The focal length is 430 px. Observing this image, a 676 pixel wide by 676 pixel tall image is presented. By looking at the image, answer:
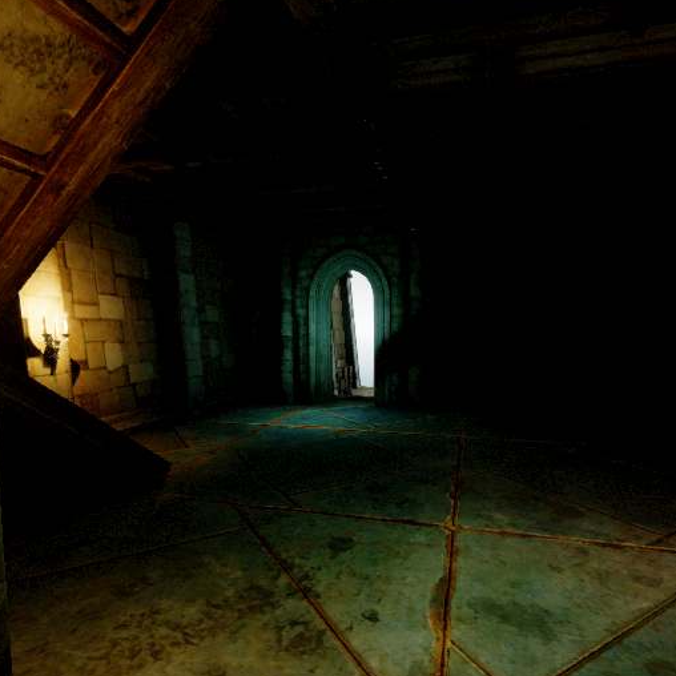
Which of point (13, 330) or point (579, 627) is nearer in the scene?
point (579, 627)

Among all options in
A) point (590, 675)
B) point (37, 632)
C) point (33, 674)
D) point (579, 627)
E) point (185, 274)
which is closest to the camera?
point (590, 675)

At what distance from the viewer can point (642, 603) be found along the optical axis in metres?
3.10

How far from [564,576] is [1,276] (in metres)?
5.31

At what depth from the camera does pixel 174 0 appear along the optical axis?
9.48 feet

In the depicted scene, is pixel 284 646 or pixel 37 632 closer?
pixel 284 646

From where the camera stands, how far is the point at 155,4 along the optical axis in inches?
115

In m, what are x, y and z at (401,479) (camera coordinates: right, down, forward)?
(0.93, 2.08, 6.00)

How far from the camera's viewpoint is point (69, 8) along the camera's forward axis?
257 centimetres

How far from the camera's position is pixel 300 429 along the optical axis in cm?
925

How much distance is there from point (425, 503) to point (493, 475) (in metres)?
1.54

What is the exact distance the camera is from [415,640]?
282 centimetres

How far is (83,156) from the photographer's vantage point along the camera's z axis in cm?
327

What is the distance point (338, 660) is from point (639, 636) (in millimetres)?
2140

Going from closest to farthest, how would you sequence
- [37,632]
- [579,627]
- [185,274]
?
[579,627]
[37,632]
[185,274]

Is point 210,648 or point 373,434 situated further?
point 373,434

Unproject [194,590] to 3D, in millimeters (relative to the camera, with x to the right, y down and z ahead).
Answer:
(-1183, 2122, 3515)

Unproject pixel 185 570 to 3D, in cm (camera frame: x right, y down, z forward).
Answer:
(-136, 212, 382)

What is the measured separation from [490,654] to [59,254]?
29.2 feet

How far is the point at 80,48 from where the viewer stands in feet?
9.33

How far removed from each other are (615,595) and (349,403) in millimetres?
9274

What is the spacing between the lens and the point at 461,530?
4.41 metres

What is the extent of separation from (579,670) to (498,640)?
51cm
